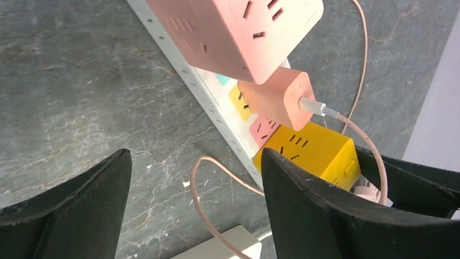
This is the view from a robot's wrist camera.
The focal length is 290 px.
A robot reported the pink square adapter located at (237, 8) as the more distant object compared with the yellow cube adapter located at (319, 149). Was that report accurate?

no

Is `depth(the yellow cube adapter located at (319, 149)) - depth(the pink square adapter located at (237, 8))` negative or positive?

positive

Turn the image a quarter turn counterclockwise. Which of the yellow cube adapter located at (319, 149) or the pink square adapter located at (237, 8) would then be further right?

the yellow cube adapter

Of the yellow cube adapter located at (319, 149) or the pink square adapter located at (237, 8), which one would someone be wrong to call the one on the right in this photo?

the pink square adapter

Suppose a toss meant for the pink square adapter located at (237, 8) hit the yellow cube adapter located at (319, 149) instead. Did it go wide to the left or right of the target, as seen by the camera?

right

